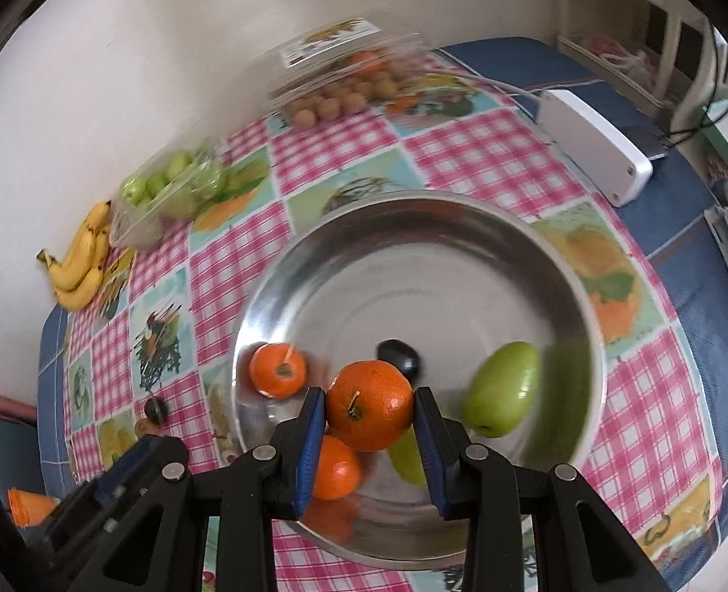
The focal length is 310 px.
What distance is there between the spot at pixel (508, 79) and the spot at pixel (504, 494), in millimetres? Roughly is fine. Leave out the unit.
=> 403
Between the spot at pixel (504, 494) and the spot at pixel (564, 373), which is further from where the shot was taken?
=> spot at pixel (564, 373)
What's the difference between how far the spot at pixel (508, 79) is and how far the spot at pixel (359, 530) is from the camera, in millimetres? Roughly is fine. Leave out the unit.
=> 126
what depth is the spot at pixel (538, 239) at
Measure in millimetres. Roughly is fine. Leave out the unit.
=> 161
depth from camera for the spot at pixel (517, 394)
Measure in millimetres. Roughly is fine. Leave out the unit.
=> 136
